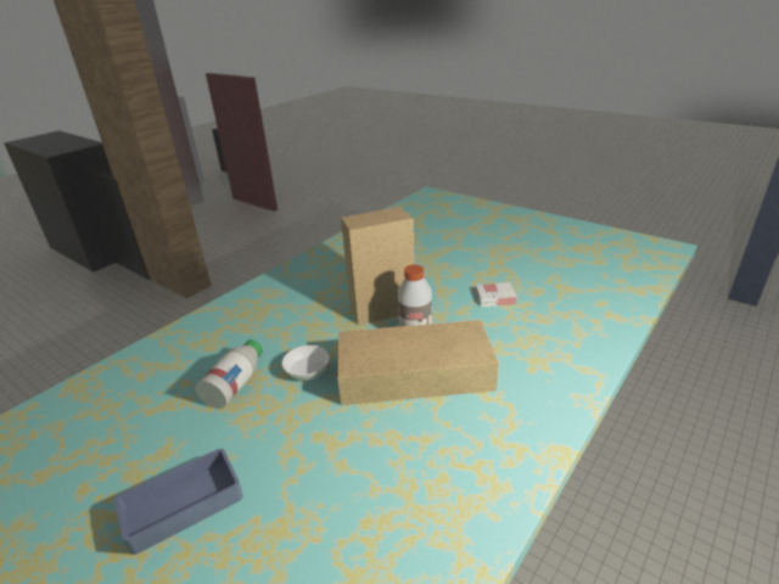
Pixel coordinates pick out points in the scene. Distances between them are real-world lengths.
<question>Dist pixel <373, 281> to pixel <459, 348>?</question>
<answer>0.194 metres</answer>
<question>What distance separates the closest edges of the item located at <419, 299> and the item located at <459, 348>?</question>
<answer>0.014 metres</answer>
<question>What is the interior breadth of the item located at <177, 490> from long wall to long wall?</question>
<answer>0.059 metres</answer>
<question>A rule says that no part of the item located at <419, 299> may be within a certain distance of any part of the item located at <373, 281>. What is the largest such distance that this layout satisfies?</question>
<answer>0.038 metres</answer>
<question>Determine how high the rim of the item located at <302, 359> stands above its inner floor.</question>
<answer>0.016 metres</answer>
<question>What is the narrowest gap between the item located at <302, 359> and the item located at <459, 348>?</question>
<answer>0.016 metres</answer>
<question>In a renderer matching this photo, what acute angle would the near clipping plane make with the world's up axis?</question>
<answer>32°</answer>
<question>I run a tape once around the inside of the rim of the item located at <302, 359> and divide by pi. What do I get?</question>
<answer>0.067 metres</answer>
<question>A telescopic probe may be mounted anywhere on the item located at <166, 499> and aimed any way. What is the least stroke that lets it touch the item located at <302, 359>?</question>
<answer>0.151 metres</answer>
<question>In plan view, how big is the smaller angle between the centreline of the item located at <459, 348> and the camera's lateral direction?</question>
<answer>5°</answer>
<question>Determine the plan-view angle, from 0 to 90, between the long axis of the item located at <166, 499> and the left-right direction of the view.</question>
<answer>33°</answer>
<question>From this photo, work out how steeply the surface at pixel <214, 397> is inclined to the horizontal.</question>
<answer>90°</answer>
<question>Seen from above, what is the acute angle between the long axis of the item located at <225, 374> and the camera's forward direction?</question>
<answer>21°</answer>
